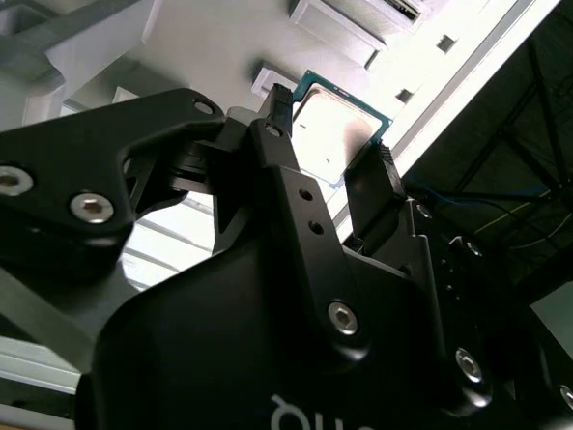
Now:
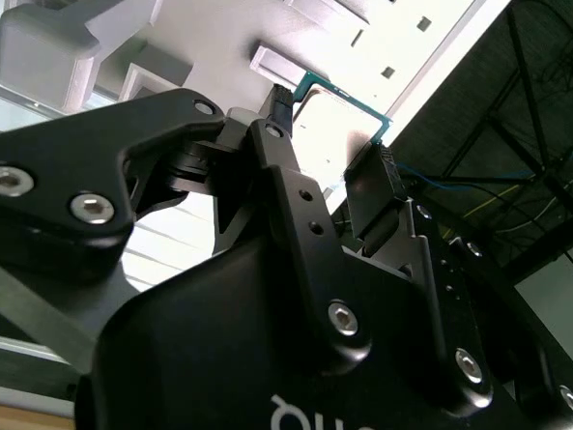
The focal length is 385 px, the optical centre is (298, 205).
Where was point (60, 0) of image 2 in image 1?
[40, 15]
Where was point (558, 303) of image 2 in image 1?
out of view
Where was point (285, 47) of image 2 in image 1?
[291, 68]
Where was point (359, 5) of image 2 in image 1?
[375, 23]
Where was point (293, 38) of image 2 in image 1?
[300, 58]
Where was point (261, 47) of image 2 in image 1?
[264, 69]
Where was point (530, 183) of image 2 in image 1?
[547, 201]
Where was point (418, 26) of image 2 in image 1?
[439, 46]
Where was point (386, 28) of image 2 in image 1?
[403, 48]
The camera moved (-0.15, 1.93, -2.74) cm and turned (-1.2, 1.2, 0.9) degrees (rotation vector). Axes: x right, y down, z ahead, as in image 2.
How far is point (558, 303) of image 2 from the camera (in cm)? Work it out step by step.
In image 1: out of view, so can't triangulate
Estimated depth ≈ 115.5 cm
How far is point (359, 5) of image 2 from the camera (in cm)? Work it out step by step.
In image 1: (375, 23)
Lens distortion: small
Without the rotation = (375, 23) rotated by (1.2, -1.2, -0.9) degrees = (364, 13)
Shift in y = 13 - 5 = 8 px, too small to triangulate
Estimated depth ≈ 24.9 cm
